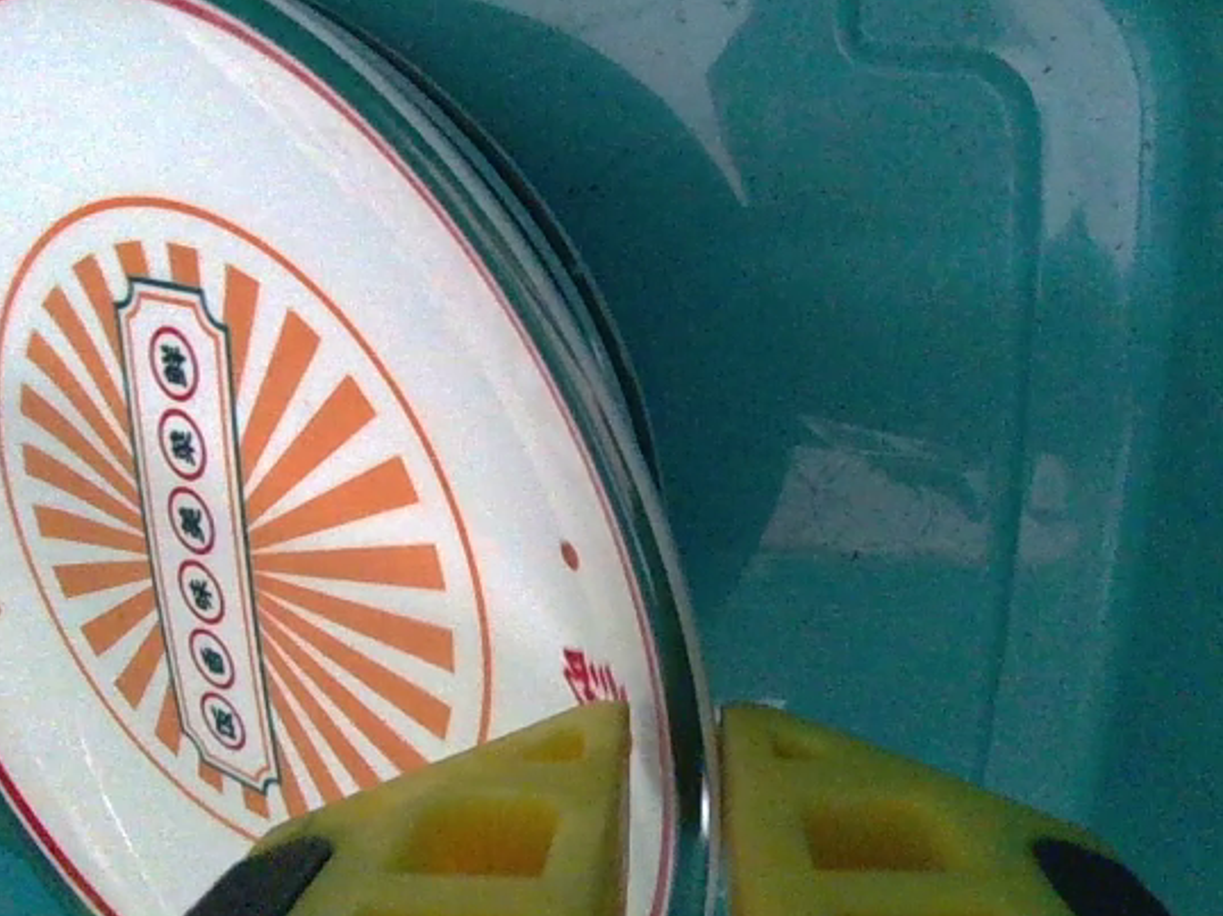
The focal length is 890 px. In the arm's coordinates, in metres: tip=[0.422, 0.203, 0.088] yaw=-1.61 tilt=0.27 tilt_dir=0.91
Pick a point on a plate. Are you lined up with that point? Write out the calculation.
Plate: at (301, 521)
Going straight down, the gripper lands at: (681, 745)
Offset right in the image ≈ -0.060 m
Offset up in the image ≈ 0.010 m
Image right, in the arm's axes = (cos(yaw), sin(yaw)) = (cos(-1.61), sin(-1.61)) = (-0.039, -0.999)
Image up, in the arm's axes = (-sin(yaw), cos(yaw)) = (0.999, -0.039)
Move = offset right * image right + offset up * image up = -0.060 * (-0.039, -0.999) + 0.010 * (0.999, -0.039) = (0.012, 0.060) m
New position = tip + move = (0.422, 0.203) + (0.012, 0.060) = (0.434, 0.263) m
Distance to move = sqrt(0.012^2 + 0.060^2) = 0.061 m
Lined up (within 0.02 m)? 0.061 >= 0.02, so no
